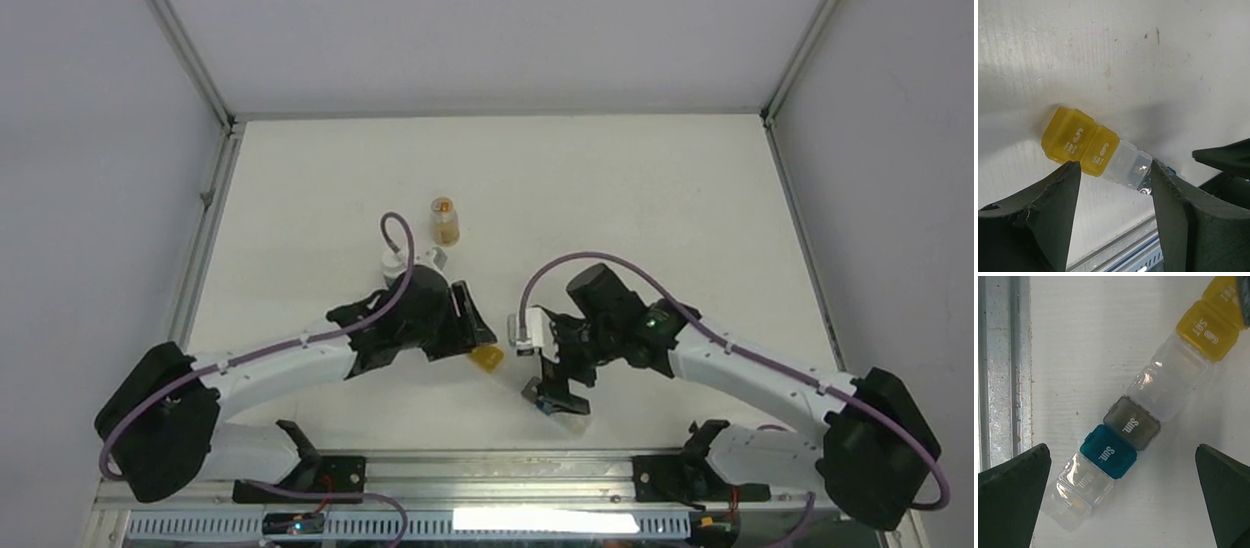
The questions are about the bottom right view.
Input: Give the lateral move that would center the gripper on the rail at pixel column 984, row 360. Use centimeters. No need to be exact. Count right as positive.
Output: -12
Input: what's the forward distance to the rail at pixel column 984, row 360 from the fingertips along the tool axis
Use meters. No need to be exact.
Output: 0.09
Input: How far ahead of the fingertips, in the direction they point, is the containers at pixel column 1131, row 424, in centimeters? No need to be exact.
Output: 3
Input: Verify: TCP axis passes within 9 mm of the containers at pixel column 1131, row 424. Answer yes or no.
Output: No.
